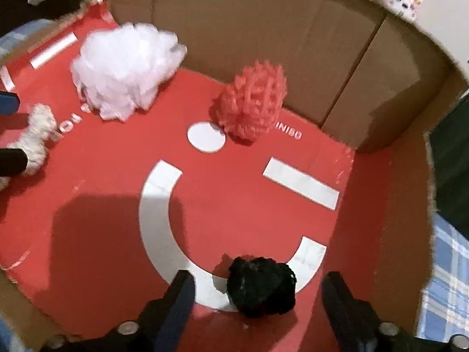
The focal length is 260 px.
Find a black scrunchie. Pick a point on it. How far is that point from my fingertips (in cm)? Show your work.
Where the fingertips would meet: pixel (258, 281), depth ≈ 12.9 cm
Black scrunchie: pixel (261, 286), depth ≈ 13.1 cm
Forward = object depth - fingertip depth = 13.1 - 12.9 = 0.2 cm
Right of the fingertips ≈ 0.1 cm
Down from the fingertips ≈ 0.3 cm
Distance = √(forward² + right² + down²) = √(0.2² + 0.1² + 0.3²) = 0.4 cm
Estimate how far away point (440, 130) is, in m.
0.850
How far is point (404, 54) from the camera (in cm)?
15.6
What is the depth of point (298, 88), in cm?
22.3
